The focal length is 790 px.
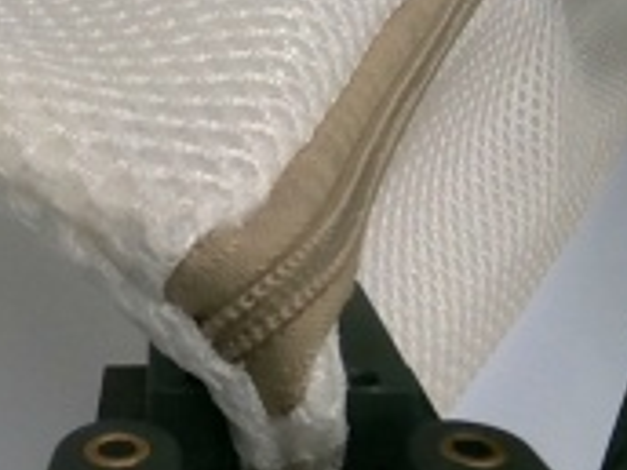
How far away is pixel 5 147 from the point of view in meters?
0.074

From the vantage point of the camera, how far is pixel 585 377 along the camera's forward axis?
171 mm

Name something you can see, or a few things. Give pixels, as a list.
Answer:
- zip (344,173)

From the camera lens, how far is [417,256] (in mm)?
148

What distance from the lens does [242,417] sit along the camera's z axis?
77 millimetres

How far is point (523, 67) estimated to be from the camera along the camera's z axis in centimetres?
19.4

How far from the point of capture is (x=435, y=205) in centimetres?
15.9

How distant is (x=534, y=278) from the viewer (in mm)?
178

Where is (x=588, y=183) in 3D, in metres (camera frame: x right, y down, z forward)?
(0.065, -0.012, 0.207)

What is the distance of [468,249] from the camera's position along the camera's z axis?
0.529 ft
